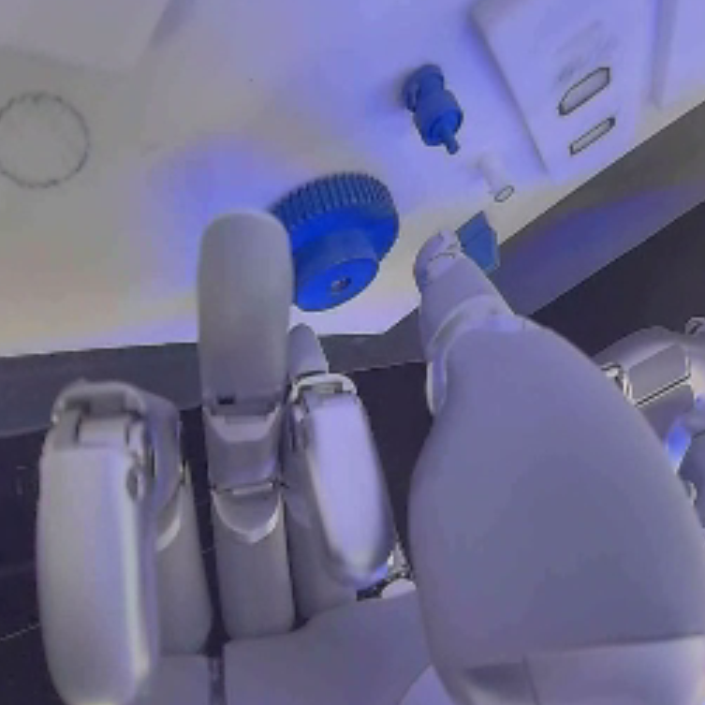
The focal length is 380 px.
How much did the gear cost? The photo can't show what the gear cost.
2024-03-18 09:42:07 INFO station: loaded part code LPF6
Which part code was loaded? The log says part code LPF6 was loaded.
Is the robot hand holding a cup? No, it isn't.
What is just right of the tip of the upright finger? It is a blue gear with a toothed rim and a raised hub.
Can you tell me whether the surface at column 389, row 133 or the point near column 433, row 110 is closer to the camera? The point near column 433, row 110.
